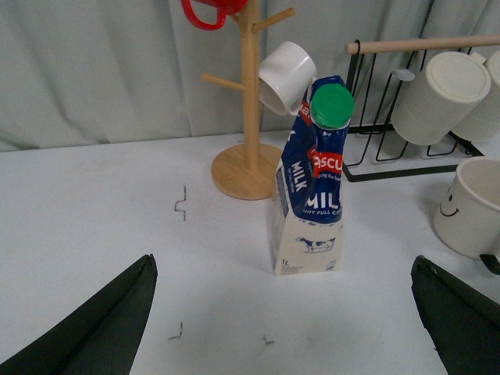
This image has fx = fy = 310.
Query: If the photo were cut vertically halfway between the green cap near [332, 105] and the small white mug near [467, 214], would the green cap near [332, 105] be on the left or right piece?
Result: left
Query: Tap the small white mug near [467, 214] on its right side, camera view. Does the small white mug near [467, 214] end up closer or farther, relative to the cup near [287, 70]?
Result: closer
Query: If someone wants the gripper to touch the green cap near [332, 105], which way, right or left, should they move it in the camera's view?
Result: right
